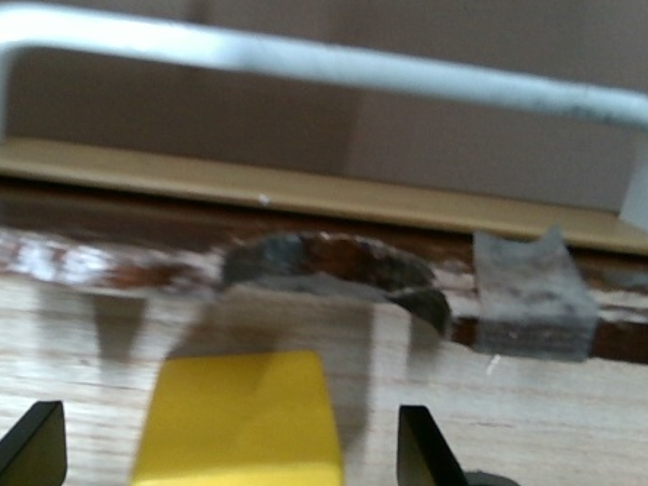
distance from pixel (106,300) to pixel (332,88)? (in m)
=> 0.150 meters
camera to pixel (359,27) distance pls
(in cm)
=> 25.3 centimeters
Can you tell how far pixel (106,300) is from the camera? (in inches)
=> 6.4 inches
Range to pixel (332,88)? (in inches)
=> 10.4 inches
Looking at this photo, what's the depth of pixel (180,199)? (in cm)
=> 11.4 centimeters
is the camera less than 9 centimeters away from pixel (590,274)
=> no
